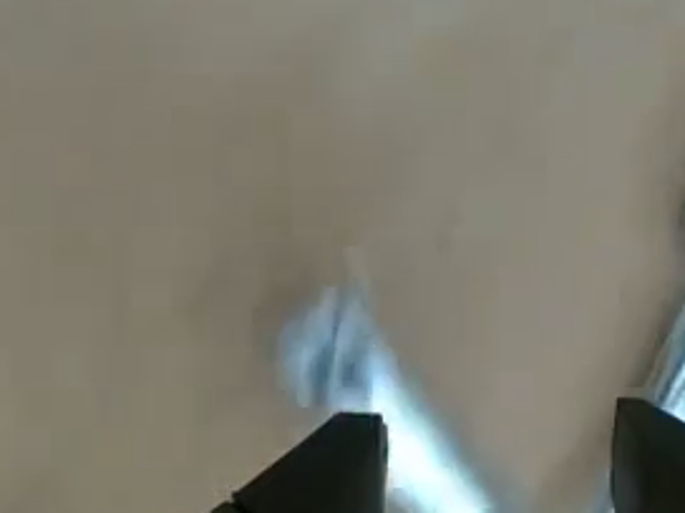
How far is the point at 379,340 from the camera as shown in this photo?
16.7cm

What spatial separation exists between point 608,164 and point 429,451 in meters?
0.07

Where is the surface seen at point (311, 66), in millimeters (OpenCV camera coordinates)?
(-5, -34, 150)

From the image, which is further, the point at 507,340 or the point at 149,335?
the point at 507,340

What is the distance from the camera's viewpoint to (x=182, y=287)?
0.504ft

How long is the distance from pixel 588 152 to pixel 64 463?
121mm

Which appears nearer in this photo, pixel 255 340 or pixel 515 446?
pixel 255 340

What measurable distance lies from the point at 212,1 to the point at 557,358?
4.09 inches

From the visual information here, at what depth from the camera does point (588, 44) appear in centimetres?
16.3

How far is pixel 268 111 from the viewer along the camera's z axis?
0.493 feet

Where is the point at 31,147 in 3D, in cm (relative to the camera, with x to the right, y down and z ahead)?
(-5.1, -1.8, 14.1)

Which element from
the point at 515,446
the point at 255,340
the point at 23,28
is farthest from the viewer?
the point at 515,446

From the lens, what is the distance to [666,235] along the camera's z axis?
180 millimetres

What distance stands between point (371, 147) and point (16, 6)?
64 millimetres

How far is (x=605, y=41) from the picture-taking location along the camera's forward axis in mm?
164

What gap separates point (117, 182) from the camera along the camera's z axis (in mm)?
146

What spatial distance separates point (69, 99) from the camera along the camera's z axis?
14.1cm

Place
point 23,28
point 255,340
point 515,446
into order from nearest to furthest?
point 23,28
point 255,340
point 515,446

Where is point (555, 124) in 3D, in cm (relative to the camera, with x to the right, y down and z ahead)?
(4.4, -2.7, 16.6)

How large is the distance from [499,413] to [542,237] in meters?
0.04

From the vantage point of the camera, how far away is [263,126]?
0.15 meters

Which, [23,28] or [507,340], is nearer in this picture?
[23,28]

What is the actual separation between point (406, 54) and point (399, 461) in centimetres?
8.5
